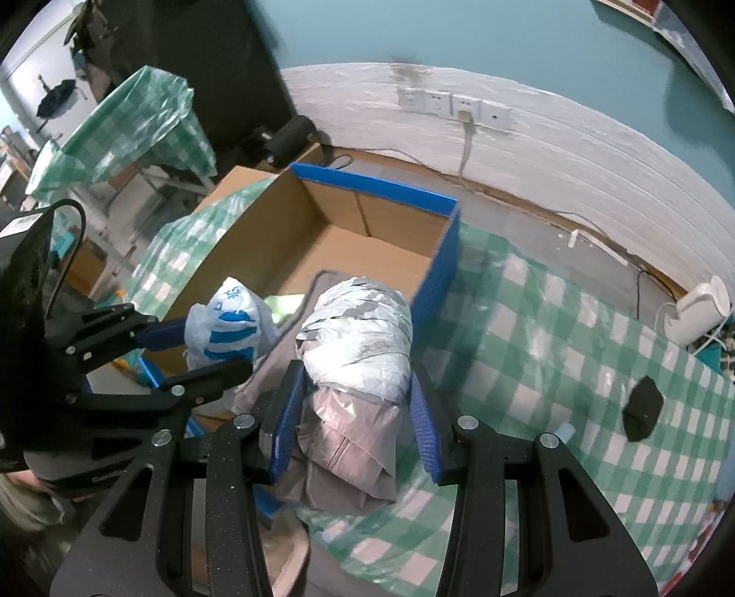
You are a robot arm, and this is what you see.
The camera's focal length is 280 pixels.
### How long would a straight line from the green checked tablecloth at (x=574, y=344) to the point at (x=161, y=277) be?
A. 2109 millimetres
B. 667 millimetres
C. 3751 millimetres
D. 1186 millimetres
B. 667 millimetres

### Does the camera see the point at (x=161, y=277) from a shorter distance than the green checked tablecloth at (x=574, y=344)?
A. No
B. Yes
A. No

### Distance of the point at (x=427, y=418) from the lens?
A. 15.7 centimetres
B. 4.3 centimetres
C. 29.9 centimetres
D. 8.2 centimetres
D. 8.2 centimetres

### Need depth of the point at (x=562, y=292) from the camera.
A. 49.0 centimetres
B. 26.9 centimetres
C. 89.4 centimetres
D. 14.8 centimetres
B. 26.9 centimetres

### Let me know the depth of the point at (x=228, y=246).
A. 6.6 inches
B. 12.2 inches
B. 12.2 inches

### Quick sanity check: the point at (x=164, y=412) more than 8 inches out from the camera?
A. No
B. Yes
A. No

